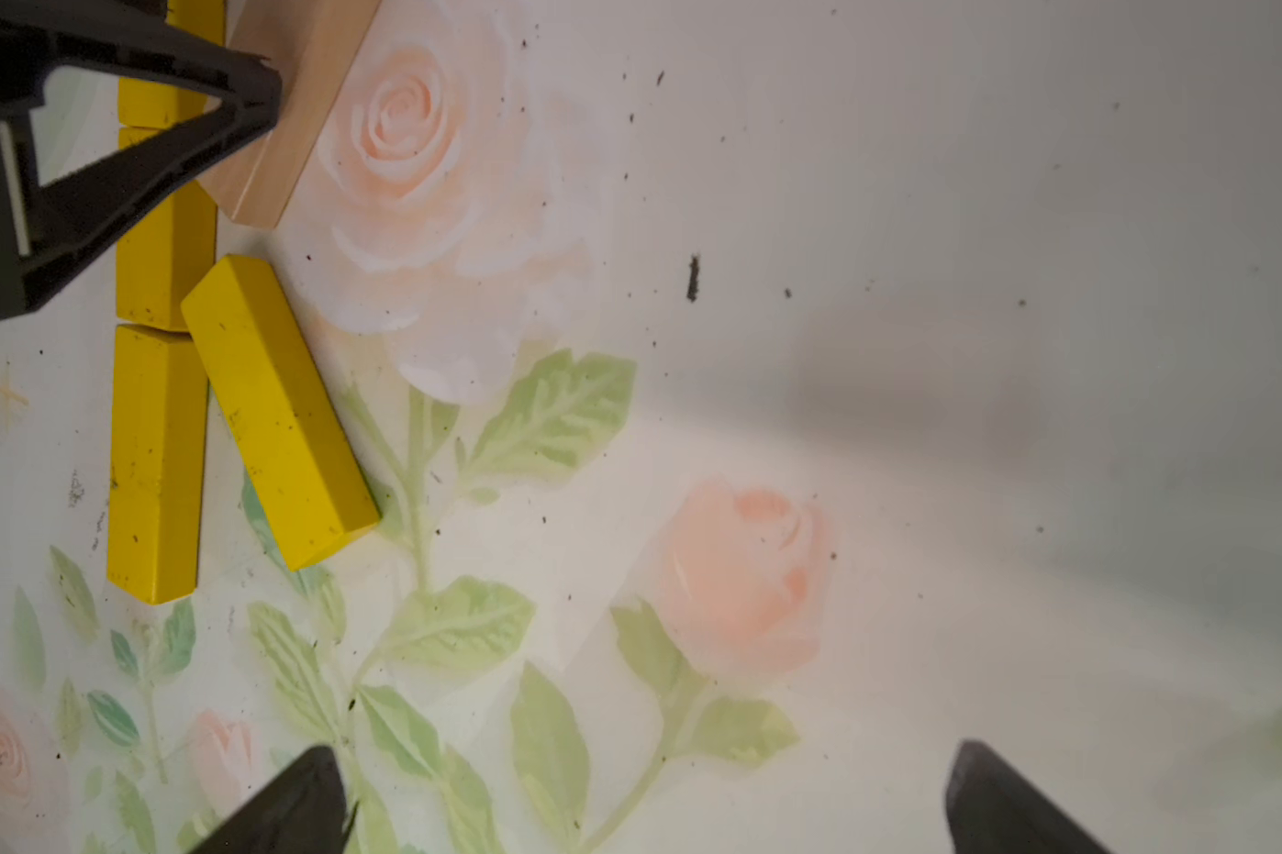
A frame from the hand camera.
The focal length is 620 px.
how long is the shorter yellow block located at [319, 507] 0.094 m
